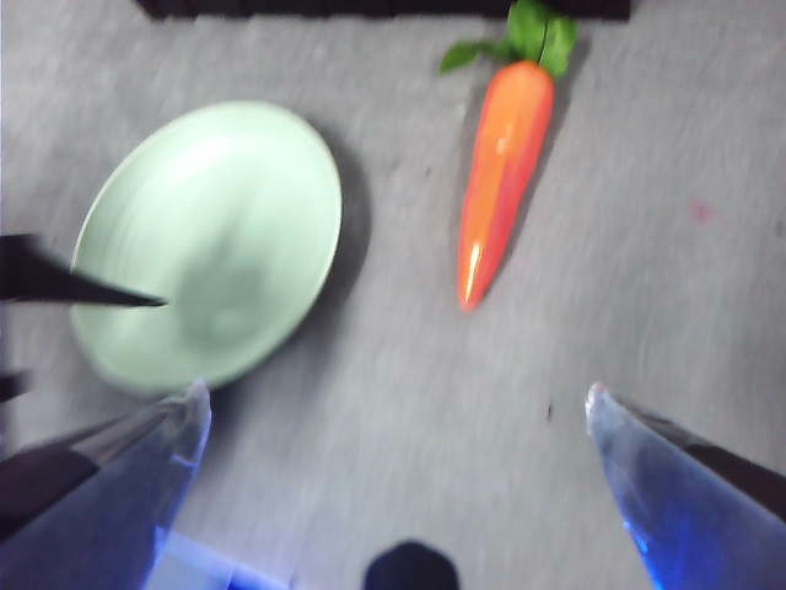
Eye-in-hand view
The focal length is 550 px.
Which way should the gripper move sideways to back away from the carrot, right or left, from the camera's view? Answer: Left.
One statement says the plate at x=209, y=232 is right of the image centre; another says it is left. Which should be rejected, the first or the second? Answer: The first.
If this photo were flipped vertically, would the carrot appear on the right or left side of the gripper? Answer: Right.
